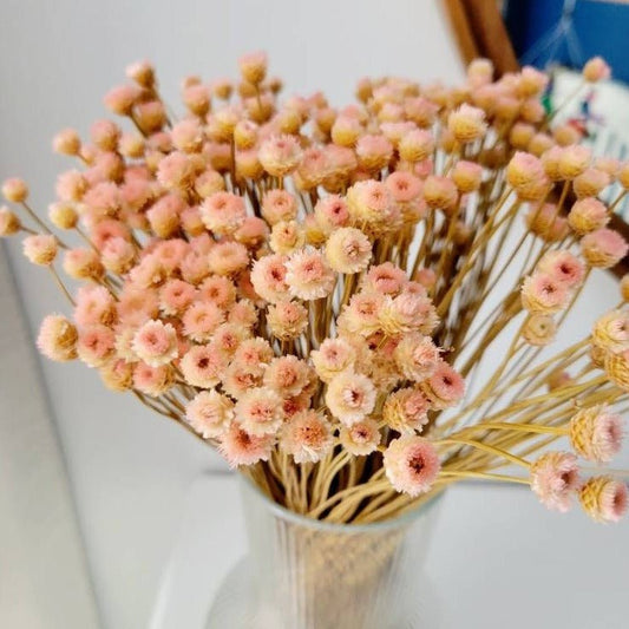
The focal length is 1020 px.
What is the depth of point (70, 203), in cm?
42.0
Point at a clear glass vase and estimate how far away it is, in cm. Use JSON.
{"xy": [327, 572], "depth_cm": 45.2}
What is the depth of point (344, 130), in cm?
39.5
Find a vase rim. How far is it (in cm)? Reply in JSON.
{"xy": [341, 526], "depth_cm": 42.1}
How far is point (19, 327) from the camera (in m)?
0.59
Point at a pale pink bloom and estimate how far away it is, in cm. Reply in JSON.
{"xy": [411, 465], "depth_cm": 33.6}
